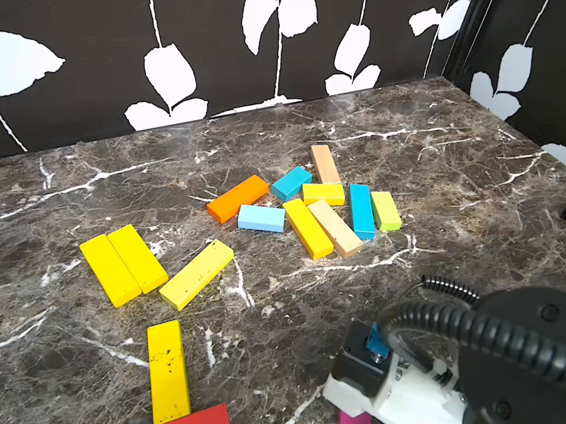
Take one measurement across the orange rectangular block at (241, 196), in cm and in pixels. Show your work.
Real span ~ 9.2 cm
Edges: (212, 215), (265, 181)
Apparent span = sqrt((265 - 212)**2 + (215 - 181)**2) = 63 px
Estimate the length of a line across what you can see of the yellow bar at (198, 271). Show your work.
Real span ~ 8.9 cm
Edges: (169, 301), (225, 245)
Apparent span = sqrt((225 - 169)**2 + (301 - 245)**2) = 79 px
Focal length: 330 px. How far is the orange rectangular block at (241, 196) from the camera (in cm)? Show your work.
Distance = focal length * real span / apparent span = 330 * 9.2 / 63 = 48.2 cm
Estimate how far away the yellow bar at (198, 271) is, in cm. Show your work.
Distance = focal length * real span / apparent span = 330 * 8.9 / 79 = 37.2 cm
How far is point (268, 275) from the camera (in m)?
0.40
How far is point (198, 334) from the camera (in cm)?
34.8
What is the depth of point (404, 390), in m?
0.20
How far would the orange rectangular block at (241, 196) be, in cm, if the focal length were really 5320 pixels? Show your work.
Distance = focal length * real span / apparent span = 5320 * 9.2 / 63 = 776.9 cm
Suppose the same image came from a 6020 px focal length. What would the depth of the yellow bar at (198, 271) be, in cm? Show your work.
Distance = focal length * real span / apparent span = 6020 * 8.9 / 79 = 678.2 cm
